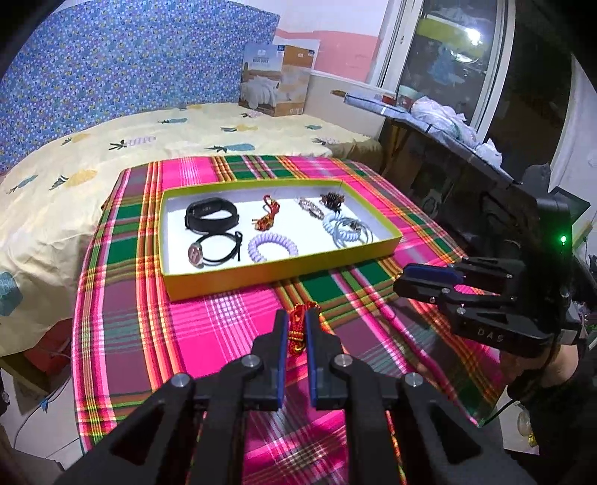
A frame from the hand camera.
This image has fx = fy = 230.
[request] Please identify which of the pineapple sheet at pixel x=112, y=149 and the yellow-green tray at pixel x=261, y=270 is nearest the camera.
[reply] yellow-green tray
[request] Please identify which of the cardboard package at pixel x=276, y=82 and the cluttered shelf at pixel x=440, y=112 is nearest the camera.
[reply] cluttered shelf
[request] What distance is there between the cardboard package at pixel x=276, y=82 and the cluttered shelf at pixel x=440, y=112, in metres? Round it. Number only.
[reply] 1.01
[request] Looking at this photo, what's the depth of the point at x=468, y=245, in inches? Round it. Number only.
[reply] 25
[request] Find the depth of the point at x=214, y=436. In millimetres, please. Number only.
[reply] 41
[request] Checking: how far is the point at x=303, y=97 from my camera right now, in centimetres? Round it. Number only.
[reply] 133
